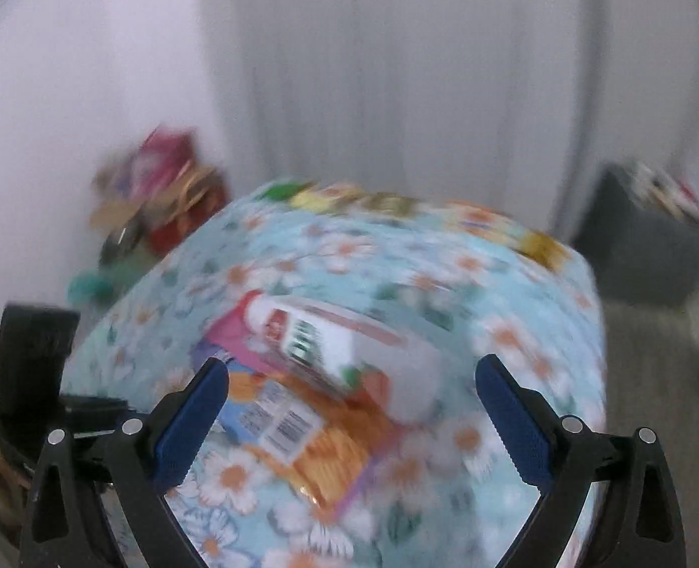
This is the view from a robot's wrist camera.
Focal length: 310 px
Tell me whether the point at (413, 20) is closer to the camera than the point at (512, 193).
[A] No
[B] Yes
[B] Yes
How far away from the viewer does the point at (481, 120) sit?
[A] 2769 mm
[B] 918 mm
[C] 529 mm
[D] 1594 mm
[B] 918 mm
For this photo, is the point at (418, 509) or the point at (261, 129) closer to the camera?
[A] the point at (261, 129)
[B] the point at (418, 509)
[B] the point at (418, 509)
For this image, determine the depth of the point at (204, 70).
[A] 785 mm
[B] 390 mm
[A] 785 mm
